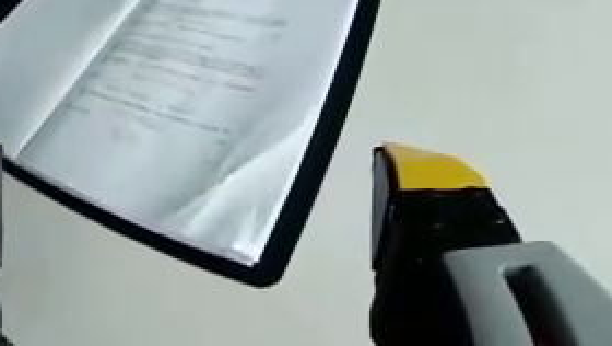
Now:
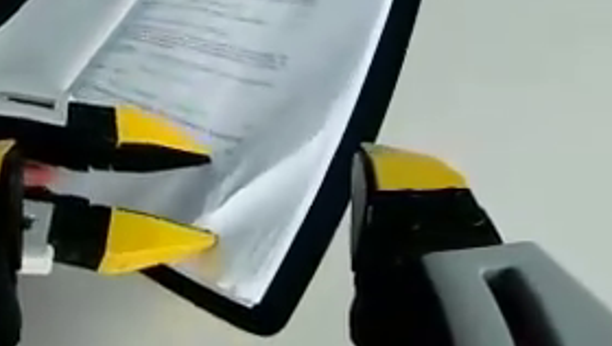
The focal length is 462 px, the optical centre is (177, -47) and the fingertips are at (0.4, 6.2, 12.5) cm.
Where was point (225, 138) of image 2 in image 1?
[216, 131]
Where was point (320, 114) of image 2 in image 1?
[297, 114]
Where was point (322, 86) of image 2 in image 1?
[296, 92]
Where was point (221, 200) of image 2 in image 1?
[217, 181]
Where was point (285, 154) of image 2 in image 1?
[270, 144]
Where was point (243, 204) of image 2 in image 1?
[236, 184]
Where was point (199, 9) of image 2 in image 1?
[183, 28]
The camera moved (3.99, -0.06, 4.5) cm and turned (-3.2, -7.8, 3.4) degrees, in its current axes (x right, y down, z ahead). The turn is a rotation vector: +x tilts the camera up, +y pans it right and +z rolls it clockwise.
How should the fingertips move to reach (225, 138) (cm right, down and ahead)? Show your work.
Same point in image 1: (216, 131)
Lens distortion: small
Without the rotation = (216, 131) rotated by (3.2, 7.8, -3.4) degrees = (289, 101)
Shift in x = 289 - 225 = 64 px
Pixels from centre = 289 - 177 = 112 px
Depth = (focal length * move right - pixels from centre * move ahead) / shift = (462 * 3.99 - 112 * 4.5) / 64 = (1843.38 - 504) / 64 = 1339.38 / 64 = 20.9 cm
Right of the camera: about 2.3 cm
Down from the camera: about 8.9 cm
From the fingertips = (right, down, depth) - fingertips = (2.3, 8.9, 20.9) - (0.4, 6.2, 12.5) = (1.9, 2.7, 8.4) cm
Between the fingers? no
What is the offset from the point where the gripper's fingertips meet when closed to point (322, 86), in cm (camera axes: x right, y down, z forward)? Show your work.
Same point in image 1: (296, 92)
Lens distortion: noticeable, but triangulation still works here
Without the rotation = (296, 92) rotated by (3.2, 7.8, -3.4) degrees = (371, 61)
Shift in x = 371 - 322 = 49 px
Pixels from centre = 371 - 177 = 194 px
Depth = (focal length * move right - pixels from centre * move ahead) / shift = (462 * 3.99 - 194 * 4.5) / 49 = (1843.38 - 873) / 49 = 970.38 / 49 = 19.8 cm
Right of the camera: about 6.6 cm
Down from the camera: about 6.0 cm
From the fingertips = (right, down, depth) - fingertips = (6.6, 6.0, 19.8) - (0.4, 6.2, 12.5) = (6.2, -0.2, 7.3) cm
Between the fingers? no
